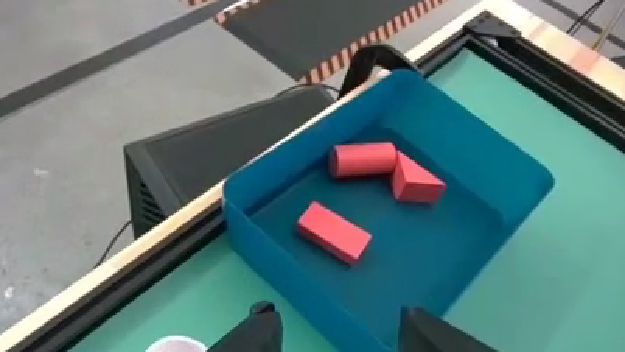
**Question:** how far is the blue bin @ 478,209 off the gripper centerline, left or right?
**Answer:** Just about 167 mm right.

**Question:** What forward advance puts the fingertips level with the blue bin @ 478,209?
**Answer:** 379 mm more.

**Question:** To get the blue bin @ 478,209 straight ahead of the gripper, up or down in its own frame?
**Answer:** Shift down.

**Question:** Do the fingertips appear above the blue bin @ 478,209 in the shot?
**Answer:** No.

